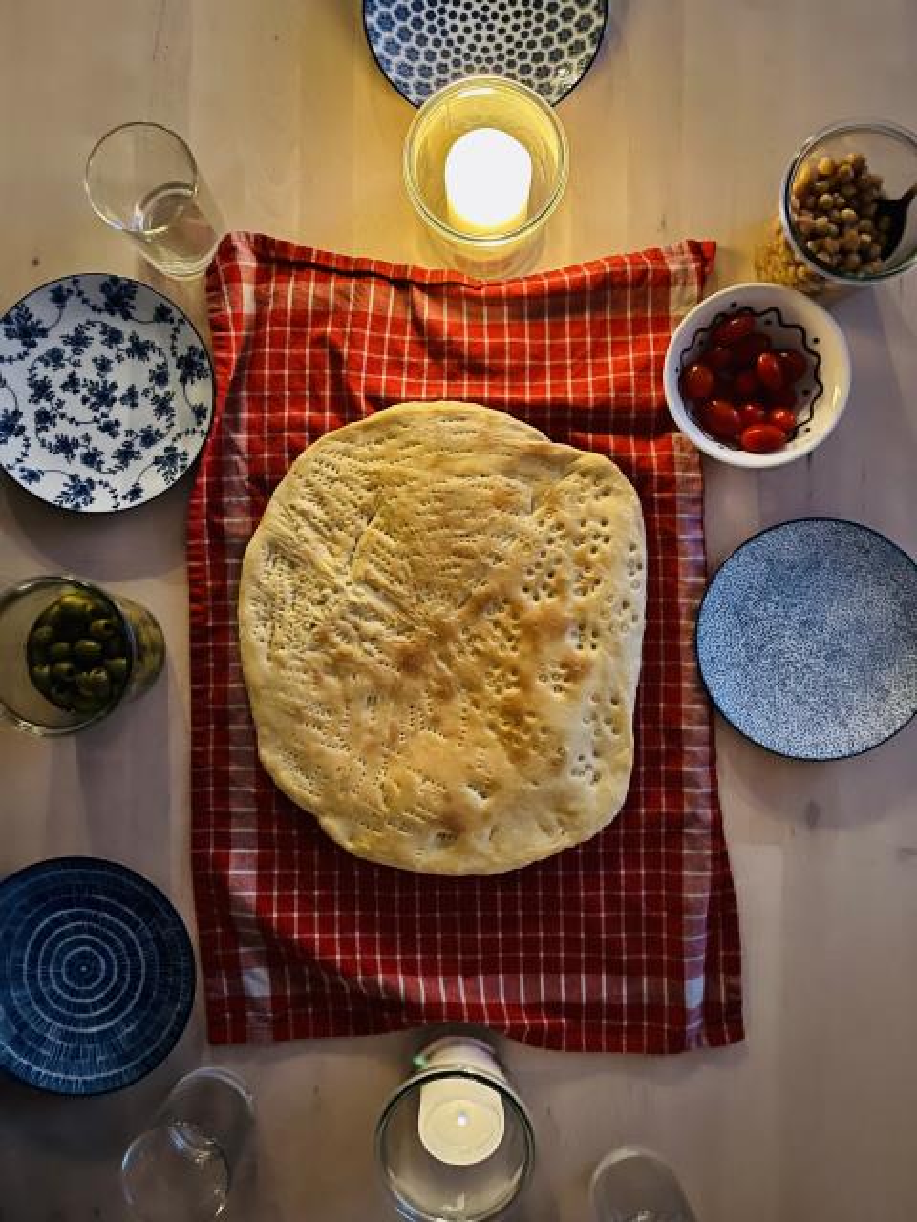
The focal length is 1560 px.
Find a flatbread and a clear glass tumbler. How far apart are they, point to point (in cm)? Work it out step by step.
Flatbread: at (446, 636), depth ≈ 107.6 cm
Clear glass tumbler: at (153, 197), depth ≈ 111.5 cm
Offset in the image plane ≈ 37.8 cm
Depth offset = 111.5 - 107.6 = 3.9 cm
Total distance = sqrt(offset in the image plane^2 + depth offset^2) = sqrt(37.8^2 + 3.9^2) = 38.0 cm
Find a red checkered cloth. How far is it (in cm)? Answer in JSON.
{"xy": [562, 909], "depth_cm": 109.3}
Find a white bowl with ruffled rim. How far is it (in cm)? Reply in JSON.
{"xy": [784, 333], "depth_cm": 108.1}
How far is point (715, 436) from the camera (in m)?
1.079
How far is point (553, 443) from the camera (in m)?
1.086
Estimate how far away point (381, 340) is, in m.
1.116
